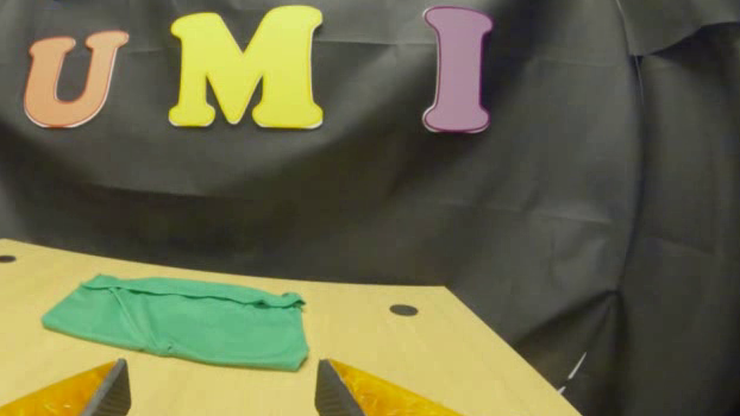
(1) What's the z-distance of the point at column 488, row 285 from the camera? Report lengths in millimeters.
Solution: 826
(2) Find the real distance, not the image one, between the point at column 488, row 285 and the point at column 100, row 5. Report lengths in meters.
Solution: 1.259
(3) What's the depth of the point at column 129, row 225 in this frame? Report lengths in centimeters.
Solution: 76.3
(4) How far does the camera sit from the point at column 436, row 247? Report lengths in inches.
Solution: 33.2
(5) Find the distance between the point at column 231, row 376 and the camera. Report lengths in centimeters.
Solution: 41.3
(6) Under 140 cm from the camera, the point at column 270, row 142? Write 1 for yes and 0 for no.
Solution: 1
